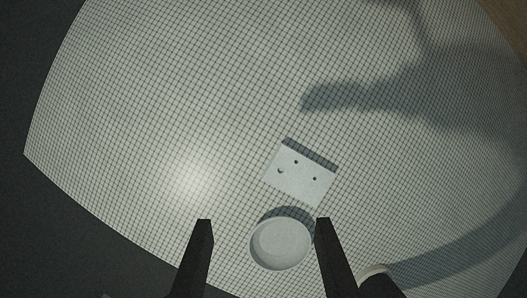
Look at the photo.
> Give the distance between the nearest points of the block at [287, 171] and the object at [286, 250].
29 mm
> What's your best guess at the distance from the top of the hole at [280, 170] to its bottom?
7 mm
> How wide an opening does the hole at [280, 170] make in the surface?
10 mm
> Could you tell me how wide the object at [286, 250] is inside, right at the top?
93 mm
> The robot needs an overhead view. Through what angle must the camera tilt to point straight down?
7 deg
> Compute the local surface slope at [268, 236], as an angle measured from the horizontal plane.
0 deg
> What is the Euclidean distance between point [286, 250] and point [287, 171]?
141 mm
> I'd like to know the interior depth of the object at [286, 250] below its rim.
24 mm
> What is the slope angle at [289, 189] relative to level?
0 deg
